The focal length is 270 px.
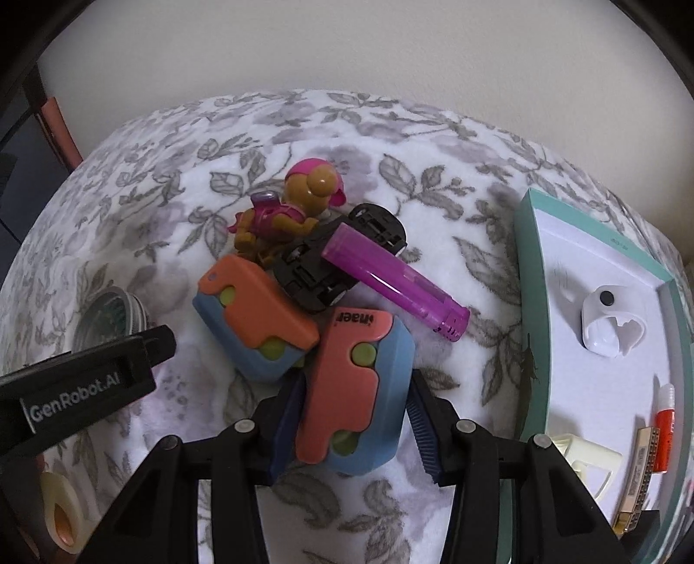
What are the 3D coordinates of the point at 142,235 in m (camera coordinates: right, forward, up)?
(-0.180, 0.171, 0.060)

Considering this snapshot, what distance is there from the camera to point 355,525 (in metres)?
0.093

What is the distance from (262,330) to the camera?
0.377 ft

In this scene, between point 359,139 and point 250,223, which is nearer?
point 250,223

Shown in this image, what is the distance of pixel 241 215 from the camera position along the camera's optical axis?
144 millimetres

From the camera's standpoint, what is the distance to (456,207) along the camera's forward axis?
172mm

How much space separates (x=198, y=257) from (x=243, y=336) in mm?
84

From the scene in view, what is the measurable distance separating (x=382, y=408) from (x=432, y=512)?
0.064 metres

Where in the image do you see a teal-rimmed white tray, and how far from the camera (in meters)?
(527, 269), 0.133 meters

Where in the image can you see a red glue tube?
(663, 434)

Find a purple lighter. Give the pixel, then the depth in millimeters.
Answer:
(389, 272), 119 millimeters

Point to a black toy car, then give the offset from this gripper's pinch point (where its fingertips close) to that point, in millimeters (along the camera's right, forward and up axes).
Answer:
(313,269), offset (-18, -11, 53)

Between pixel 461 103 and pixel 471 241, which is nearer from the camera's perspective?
pixel 471 241

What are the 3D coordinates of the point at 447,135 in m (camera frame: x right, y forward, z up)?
(0.097, 0.219, 0.174)

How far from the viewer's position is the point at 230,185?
0.190m

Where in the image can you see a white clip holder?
[611,321]

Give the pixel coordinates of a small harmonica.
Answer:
[638, 477]

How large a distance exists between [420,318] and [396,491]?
8.3cm

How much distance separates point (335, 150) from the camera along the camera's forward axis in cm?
20.3

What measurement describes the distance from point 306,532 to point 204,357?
10.5cm

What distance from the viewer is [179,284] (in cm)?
14.9

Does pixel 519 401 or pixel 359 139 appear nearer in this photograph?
pixel 519 401

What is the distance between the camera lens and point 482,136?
8.82 inches
